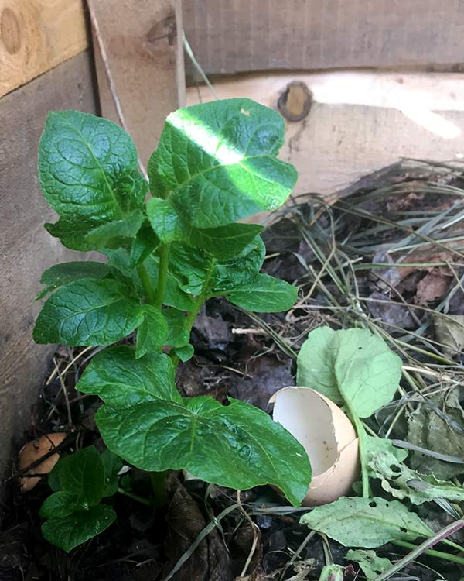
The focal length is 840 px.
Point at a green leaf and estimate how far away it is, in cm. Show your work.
Pixel: (209, 443)
Edge pixels: (96, 420), (309, 465)
Size in pixels = √((309 − 96)² + (465 − 420)²) = 218 px
Physical size ≈ 7.9 cm
Depth = focal length × physical size / size in pixels = 840 × 7.9 / 218 = 30.4 cm
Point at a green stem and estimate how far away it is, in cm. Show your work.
Pixel: (361, 448)
Edge pixels: (347, 400), (368, 497)
Size in pixels = √((368 − 347)² + (497 − 400)²) = 99 px
Physical size ≈ 4.6 cm
Depth = focal length × physical size / size in pixels = 840 × 4.6 / 99 = 39.0 cm
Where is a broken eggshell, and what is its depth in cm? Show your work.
Pixel: (321, 441)
Edge pixels: (295, 386), (344, 493)
Size in pixels = √((344 − 295)² + (493 − 386)²) = 118 px
Physical size ≈ 5.4 cm
Depth = focal length × physical size / size in pixels = 840 × 5.4 / 118 = 38.4 cm
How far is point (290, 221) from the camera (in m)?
0.54
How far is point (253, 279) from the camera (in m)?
0.35
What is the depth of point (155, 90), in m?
0.50
